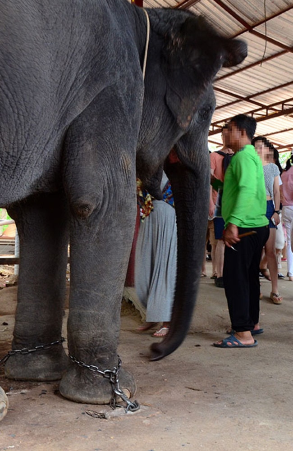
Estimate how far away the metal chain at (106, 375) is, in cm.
270.5
